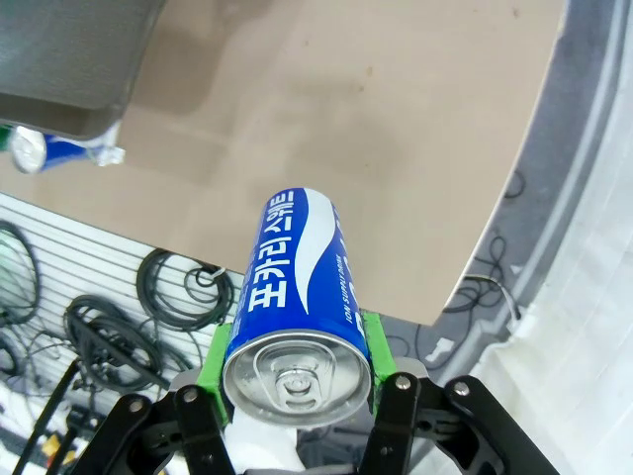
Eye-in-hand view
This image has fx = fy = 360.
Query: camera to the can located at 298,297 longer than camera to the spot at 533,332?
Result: no
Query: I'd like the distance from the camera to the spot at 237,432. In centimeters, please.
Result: About 48.6 cm from the camera.
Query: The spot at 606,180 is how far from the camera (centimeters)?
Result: 120.6 cm, roughly.
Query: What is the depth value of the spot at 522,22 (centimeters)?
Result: Estimated at 35.3 cm.
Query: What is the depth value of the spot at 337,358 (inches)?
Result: About 4.7 in.
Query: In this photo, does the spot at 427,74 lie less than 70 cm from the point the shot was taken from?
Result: yes
